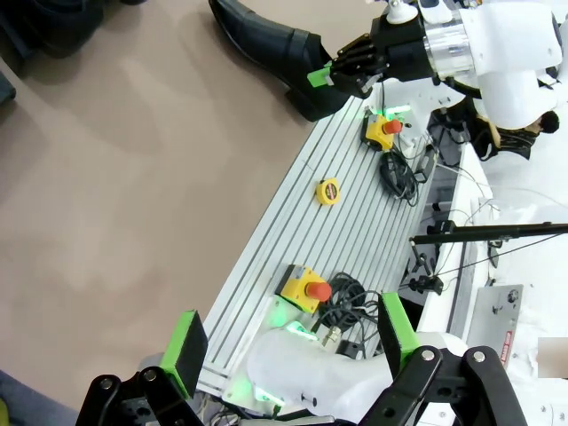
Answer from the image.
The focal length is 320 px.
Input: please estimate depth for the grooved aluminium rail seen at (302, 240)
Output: 28.2 inches
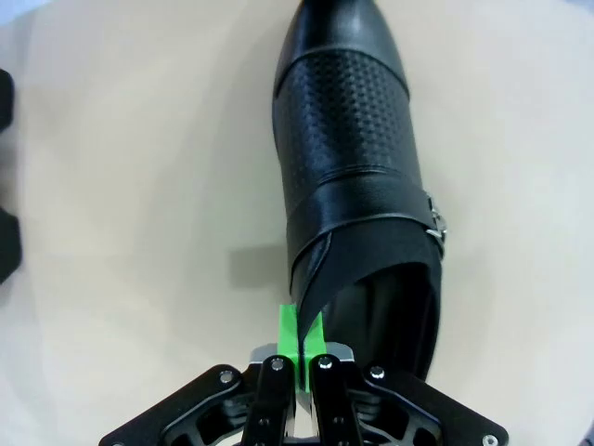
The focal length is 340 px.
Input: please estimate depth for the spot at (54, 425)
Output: 10.2 inches
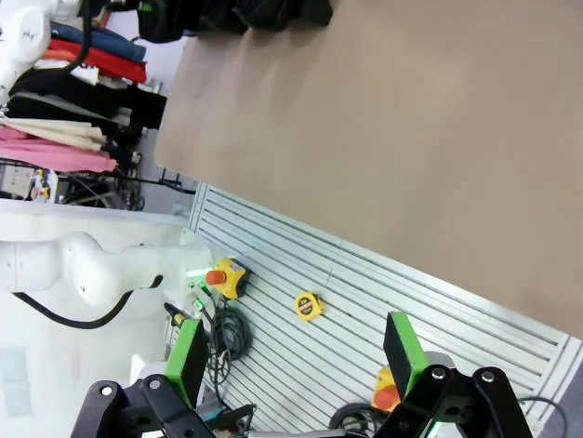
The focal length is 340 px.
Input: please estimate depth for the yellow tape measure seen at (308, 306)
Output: 27.9 inches
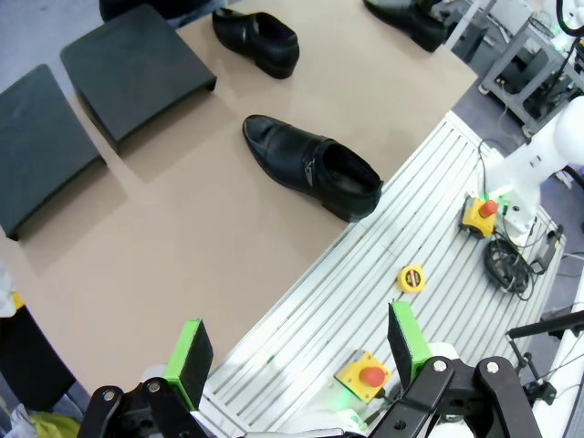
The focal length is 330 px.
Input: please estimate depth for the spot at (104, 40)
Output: 19.3 inches
